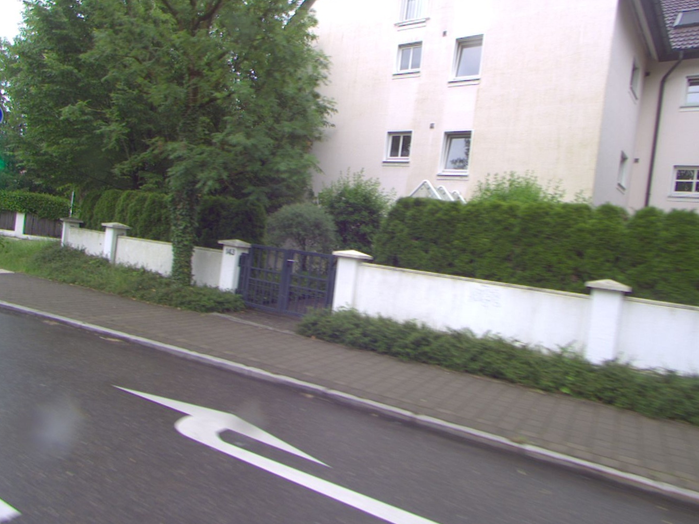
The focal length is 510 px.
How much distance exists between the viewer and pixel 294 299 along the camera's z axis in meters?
11.3

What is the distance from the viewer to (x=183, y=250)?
9.99 m

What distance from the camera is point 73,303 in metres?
8.90

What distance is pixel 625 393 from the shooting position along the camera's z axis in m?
5.99

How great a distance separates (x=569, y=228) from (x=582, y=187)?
238 inches

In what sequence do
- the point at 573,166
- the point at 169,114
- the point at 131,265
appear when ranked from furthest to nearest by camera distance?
the point at 169,114, the point at 573,166, the point at 131,265

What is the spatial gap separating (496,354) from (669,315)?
218 cm

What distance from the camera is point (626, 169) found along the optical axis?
15808 millimetres

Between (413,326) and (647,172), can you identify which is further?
(647,172)

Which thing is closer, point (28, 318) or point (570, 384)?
point (570, 384)

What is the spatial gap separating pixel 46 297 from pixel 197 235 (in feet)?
10.1

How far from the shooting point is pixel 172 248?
11.2 metres

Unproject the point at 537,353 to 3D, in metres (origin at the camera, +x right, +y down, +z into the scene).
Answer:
(2.66, 1.24, 7.29)

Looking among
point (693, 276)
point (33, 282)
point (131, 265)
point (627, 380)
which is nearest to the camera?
point (627, 380)

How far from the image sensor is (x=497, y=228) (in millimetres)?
7984

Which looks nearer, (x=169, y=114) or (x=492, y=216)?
(x=492, y=216)

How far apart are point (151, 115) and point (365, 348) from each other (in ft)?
30.9

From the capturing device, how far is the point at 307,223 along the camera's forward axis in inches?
477

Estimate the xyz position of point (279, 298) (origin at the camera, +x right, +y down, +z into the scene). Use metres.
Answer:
(-1.28, 0.65, 9.41)

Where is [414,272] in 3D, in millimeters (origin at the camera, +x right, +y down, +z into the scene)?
(1047, 159, 8255)

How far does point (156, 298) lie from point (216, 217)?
6.80 ft

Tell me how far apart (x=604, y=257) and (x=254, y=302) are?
6244 mm

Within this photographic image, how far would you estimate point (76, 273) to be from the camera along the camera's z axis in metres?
11.4
